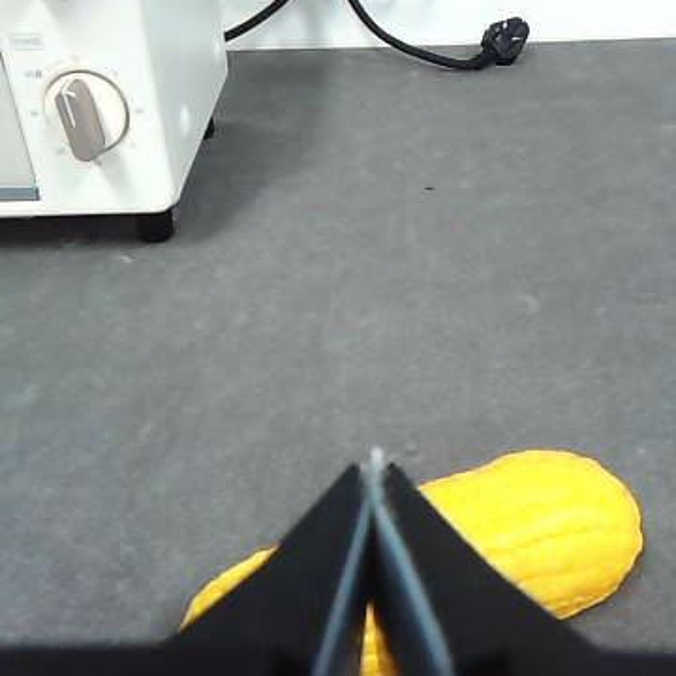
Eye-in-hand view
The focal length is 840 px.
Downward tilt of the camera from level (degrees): 35°
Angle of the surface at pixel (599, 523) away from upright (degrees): 59°
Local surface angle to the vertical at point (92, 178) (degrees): 6°
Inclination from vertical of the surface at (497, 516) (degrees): 83°
